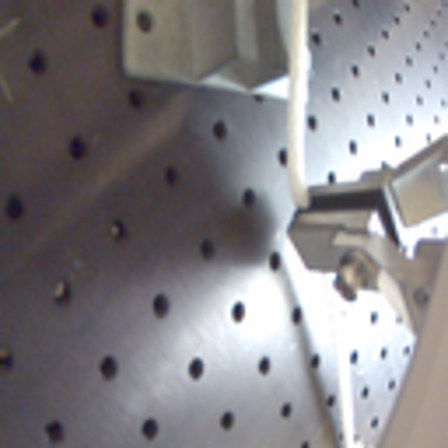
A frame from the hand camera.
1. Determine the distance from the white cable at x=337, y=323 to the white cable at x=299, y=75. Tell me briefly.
Just about 99 mm.
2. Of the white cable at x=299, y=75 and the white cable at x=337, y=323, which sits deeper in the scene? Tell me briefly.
The white cable at x=337, y=323, I'd say.
